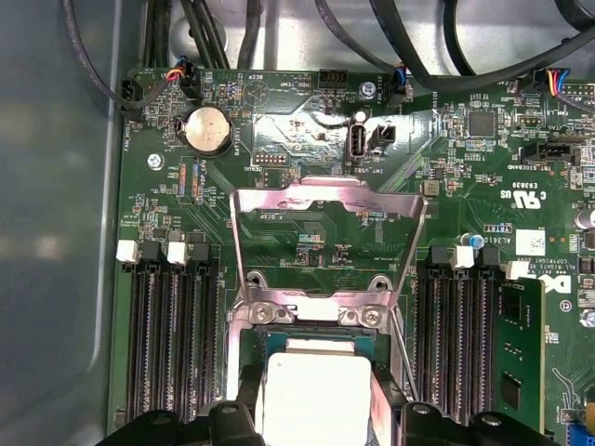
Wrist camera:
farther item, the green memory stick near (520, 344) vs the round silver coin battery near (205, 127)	The round silver coin battery
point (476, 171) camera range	164 millimetres
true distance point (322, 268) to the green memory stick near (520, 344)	82 millimetres
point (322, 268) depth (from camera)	163 millimetres
